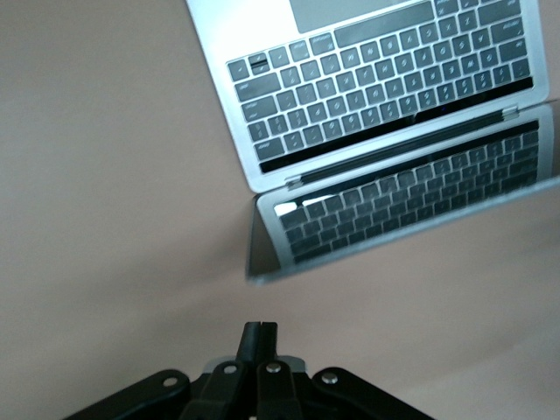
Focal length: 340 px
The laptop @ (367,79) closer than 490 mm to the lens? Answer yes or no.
Yes
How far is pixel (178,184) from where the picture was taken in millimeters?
323 mm
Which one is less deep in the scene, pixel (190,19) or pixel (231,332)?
Pixel (190,19)
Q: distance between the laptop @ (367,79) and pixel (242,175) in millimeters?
147 mm
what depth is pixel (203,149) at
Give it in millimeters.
319 mm
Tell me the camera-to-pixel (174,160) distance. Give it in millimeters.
319 mm
